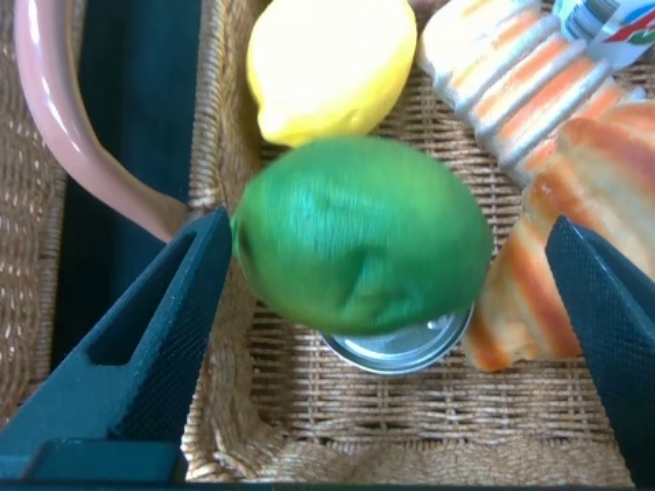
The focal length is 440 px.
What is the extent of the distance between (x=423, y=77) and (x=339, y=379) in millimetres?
159

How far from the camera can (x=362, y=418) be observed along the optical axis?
0.659 feet

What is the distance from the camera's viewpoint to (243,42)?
7.64 inches

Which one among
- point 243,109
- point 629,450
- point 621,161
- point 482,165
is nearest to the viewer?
point 629,450

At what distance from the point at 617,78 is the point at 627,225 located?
11.9 cm

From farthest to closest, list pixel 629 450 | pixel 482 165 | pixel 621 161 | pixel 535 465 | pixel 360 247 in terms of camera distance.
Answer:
pixel 482 165 > pixel 535 465 > pixel 621 161 > pixel 360 247 > pixel 629 450

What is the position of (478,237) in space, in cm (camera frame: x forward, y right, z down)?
(12.7, 4.4, -0.2)

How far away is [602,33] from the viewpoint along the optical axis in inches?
7.49

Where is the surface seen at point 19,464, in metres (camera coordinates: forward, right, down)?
(0.066, -0.044, 0.032)

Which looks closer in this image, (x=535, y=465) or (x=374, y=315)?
(x=374, y=315)

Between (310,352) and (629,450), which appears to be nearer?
(629,450)

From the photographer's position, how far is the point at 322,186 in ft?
0.389

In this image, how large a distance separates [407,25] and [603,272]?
0.140 m

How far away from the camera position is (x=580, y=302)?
10.6 cm

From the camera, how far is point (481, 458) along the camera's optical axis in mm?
174

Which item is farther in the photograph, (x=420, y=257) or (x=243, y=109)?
(x=243, y=109)

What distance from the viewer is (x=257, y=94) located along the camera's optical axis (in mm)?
184

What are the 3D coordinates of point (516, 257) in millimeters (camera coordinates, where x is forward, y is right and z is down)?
(163, 72, 4)

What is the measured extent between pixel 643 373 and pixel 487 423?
0.129 m

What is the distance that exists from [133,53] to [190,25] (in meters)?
0.036

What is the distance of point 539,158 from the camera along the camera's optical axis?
0.183m

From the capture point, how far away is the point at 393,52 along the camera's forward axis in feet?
0.600

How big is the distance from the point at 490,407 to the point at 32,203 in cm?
23.5
